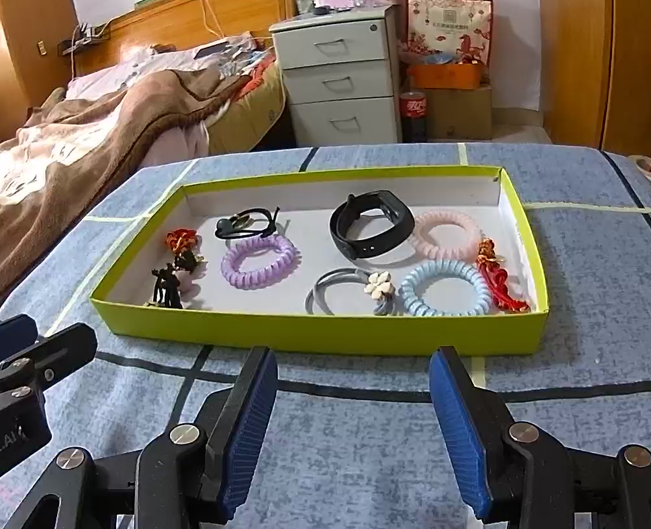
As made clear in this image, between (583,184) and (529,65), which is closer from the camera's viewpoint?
(583,184)

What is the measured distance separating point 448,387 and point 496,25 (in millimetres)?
1766

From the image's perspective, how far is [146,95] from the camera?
86.5 centimetres

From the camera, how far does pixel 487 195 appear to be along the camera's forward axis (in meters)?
0.288

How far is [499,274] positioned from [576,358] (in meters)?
0.066

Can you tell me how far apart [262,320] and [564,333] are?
0.164m

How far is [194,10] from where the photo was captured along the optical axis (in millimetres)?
1546

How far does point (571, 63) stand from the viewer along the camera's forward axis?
962 mm

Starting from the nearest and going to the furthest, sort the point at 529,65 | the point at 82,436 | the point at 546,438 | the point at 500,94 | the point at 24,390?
the point at 546,438
the point at 24,390
the point at 82,436
the point at 529,65
the point at 500,94

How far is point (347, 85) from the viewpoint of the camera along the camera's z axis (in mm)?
1273

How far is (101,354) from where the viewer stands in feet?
0.782

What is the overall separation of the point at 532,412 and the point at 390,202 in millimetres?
167

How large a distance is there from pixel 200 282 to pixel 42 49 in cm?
237.6

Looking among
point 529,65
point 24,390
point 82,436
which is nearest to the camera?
point 24,390

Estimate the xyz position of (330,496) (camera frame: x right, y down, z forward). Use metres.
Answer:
(0.001, 0.100, 0.152)

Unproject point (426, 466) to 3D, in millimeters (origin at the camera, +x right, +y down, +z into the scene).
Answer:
(43, 89, 155)

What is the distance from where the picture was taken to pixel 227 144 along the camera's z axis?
42.73 inches

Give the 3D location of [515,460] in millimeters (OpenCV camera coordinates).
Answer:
(39, 42, 70)

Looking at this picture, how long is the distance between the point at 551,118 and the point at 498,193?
139.9cm

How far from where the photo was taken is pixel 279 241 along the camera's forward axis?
287mm

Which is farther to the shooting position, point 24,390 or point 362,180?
point 362,180

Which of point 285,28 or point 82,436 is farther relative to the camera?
point 285,28

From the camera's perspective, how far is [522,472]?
0.066 metres
